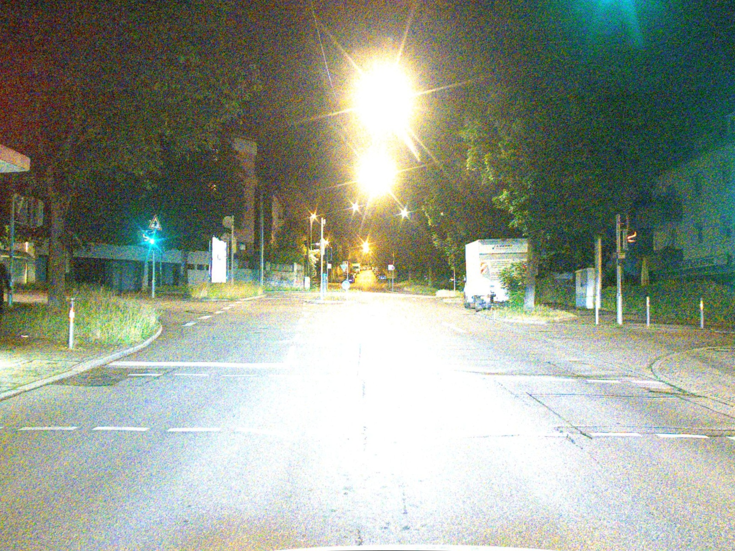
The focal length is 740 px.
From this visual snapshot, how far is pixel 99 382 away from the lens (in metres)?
10.6

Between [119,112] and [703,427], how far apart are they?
14.8m

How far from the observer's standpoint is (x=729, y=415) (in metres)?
8.47

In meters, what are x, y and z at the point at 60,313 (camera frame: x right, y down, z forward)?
(-7.33, 0.87, 17.93)

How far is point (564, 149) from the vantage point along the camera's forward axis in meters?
25.4

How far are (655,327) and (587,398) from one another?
1373 cm

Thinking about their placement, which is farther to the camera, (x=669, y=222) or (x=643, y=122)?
(x=669, y=222)

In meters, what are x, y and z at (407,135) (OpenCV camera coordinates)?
(2.44, -8.21, 45.37)

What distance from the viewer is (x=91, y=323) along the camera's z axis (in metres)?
15.8

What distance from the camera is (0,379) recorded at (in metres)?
10.2

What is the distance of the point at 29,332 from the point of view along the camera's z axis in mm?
16057

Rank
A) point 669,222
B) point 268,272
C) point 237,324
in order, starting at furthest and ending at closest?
1. point 268,272
2. point 669,222
3. point 237,324

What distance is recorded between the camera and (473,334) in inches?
799

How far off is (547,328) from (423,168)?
2395cm

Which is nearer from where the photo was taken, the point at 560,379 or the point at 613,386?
the point at 613,386

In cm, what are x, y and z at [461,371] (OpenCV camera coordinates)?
(154, 149, 1208)

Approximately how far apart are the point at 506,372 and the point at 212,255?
1712 inches

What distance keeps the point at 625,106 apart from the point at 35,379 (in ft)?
69.4

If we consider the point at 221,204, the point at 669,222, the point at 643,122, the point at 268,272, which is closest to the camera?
the point at 643,122

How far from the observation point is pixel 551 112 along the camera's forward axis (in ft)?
81.3

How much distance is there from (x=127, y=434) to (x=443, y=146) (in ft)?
120

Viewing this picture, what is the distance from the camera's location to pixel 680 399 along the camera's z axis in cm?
955

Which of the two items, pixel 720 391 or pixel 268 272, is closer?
pixel 720 391
